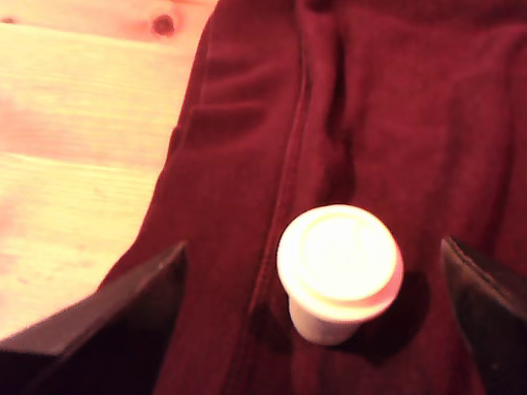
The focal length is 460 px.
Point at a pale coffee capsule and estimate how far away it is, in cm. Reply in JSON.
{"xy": [338, 271], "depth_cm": 13.2}
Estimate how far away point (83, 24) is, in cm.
27.8
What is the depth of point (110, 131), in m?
0.222
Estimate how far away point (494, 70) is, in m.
0.262
